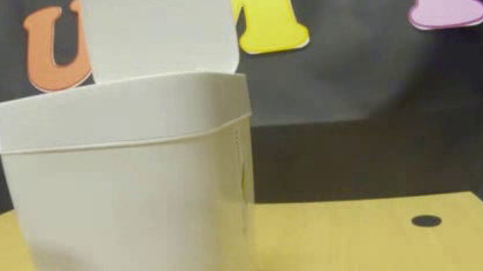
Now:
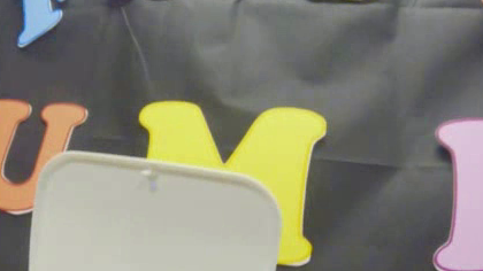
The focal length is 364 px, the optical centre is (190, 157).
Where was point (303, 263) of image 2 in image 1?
[305, 44]
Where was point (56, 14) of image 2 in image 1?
out of view
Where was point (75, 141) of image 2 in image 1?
hidden
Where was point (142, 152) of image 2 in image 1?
hidden
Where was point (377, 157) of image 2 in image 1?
out of view
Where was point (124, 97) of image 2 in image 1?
out of view
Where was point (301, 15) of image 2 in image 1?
out of view
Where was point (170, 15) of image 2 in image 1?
out of view
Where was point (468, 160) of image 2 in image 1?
out of view
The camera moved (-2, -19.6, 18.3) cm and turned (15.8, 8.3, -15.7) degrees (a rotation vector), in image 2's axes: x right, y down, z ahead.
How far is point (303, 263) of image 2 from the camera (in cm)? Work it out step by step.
Same point in image 1: (305, 44)
Lens distortion: too large to triangulate
Depth ~ 54.1 cm
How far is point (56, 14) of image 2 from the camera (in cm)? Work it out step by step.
Same point in image 1: out of view, so can't triangulate
Depth ~ 86.5 cm
